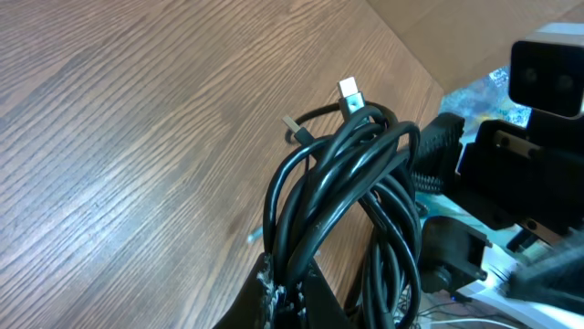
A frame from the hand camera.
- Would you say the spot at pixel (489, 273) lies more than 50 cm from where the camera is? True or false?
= False.
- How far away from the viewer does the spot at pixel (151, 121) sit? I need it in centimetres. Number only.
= 37.2
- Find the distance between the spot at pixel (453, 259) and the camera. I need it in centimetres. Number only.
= 34.4
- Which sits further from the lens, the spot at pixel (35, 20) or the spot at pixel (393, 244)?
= spot at pixel (35, 20)
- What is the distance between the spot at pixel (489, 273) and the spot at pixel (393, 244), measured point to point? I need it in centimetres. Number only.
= 29.0
